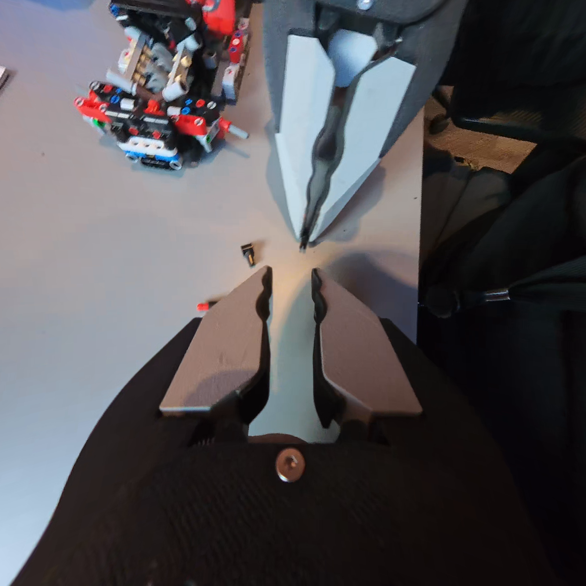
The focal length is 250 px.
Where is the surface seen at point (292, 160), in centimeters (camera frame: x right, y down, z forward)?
(0.0, -7.7, 14.4)

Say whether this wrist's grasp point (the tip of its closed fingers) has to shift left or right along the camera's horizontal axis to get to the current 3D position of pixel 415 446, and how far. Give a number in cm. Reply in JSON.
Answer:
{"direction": "right", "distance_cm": 2.8}

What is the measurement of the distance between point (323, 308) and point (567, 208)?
0.693 ft

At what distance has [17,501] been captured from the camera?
137 mm

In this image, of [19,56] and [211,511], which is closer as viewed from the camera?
[211,511]

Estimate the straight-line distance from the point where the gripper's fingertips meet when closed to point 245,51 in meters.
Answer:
0.202

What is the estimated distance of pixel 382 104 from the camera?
0.419 feet

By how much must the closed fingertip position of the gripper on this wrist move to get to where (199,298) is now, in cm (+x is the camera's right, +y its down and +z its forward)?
(-6.4, 1.9, 1.6)

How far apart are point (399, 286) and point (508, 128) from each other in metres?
0.242

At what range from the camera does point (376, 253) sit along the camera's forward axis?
183 mm

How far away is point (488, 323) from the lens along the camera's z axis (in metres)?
0.184

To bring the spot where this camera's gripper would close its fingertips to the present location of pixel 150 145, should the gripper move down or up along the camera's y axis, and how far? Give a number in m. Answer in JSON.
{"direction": "up", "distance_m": 0.087}

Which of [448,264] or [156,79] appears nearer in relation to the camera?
[156,79]

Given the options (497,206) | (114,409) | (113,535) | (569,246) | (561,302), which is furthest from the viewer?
(497,206)

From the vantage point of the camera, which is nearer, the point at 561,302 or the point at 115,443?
the point at 115,443

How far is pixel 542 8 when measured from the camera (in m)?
0.183

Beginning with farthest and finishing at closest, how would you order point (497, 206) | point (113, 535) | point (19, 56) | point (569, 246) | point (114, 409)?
point (497, 206)
point (19, 56)
point (569, 246)
point (114, 409)
point (113, 535)

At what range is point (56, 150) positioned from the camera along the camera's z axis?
18.6cm

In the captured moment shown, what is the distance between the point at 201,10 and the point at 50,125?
0.142m

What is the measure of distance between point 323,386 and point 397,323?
0.394 ft

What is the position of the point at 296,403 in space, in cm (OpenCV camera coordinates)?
(0.2, 7.1, 15.7)

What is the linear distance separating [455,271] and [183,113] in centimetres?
25.3

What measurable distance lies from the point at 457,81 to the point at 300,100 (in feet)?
0.759

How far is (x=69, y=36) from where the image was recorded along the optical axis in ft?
0.686

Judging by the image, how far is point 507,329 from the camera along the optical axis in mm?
171

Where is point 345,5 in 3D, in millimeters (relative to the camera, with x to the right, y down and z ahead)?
(23, -127, 109)

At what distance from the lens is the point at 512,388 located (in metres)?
0.162
